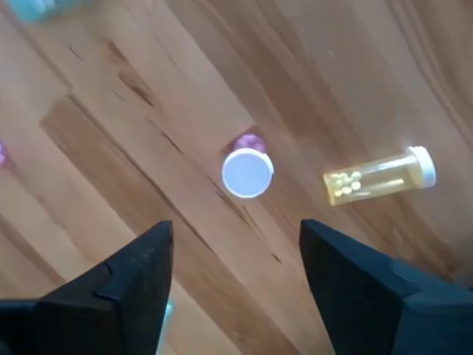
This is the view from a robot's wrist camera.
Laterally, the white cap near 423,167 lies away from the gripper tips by 4.7 inches to the right.
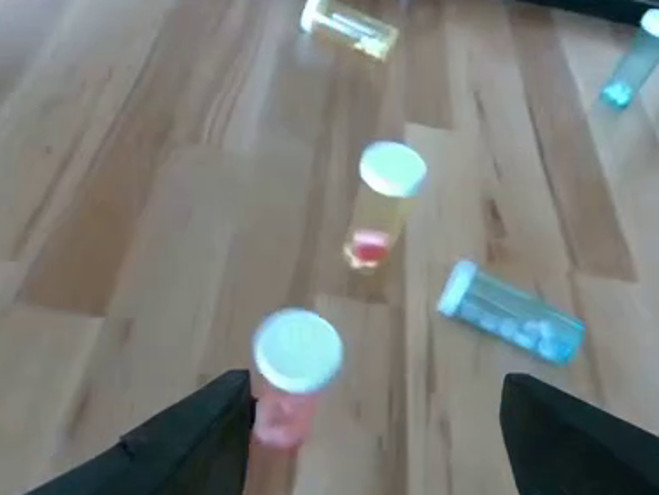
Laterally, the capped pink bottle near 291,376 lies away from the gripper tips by 0.9 inches to the left.
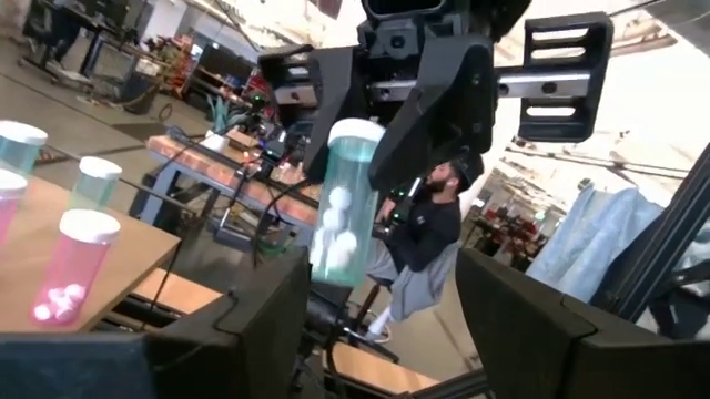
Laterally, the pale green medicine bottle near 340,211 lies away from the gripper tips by 0.7 inches to the left.
